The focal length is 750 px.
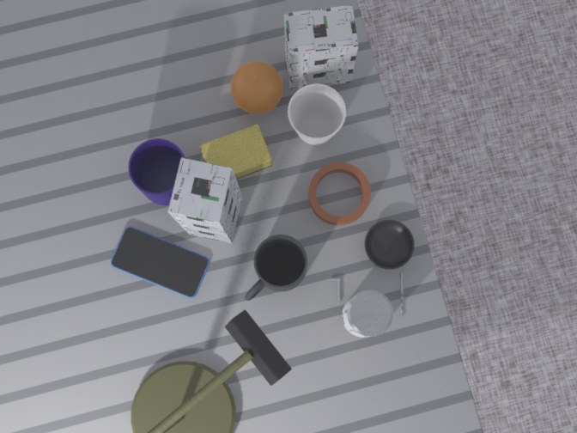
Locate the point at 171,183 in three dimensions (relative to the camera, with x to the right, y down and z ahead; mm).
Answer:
(-189, -53, 1217)

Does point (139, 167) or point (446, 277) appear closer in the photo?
point (139, 167)

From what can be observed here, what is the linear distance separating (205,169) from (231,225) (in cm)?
15.2

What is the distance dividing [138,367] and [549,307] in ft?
3.803

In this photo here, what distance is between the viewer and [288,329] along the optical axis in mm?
1181

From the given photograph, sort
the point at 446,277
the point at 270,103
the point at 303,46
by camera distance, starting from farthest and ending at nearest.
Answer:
1. the point at 446,277
2. the point at 270,103
3. the point at 303,46

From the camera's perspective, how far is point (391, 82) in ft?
6.592

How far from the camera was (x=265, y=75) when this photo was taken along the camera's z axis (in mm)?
1172

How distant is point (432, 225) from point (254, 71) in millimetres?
916

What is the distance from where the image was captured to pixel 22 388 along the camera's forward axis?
3.836 feet

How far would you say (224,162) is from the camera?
1188 millimetres

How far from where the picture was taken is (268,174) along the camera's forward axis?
122.3 cm

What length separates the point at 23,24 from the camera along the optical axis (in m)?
1.268

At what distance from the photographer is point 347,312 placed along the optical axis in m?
1.068

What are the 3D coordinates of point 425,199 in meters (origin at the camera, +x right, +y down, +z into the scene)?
(0.357, -0.044, 1.956)

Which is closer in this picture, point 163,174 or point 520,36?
point 163,174

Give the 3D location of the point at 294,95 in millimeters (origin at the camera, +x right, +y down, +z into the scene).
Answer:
(10, -186, 1162)

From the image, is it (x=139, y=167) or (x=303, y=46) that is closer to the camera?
(x=303, y=46)

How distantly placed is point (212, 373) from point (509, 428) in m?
1.010

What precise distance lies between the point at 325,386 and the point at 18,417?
0.474 m

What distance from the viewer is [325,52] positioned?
110.4 centimetres

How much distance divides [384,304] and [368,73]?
0.407m

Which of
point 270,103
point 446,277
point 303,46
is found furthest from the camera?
point 446,277
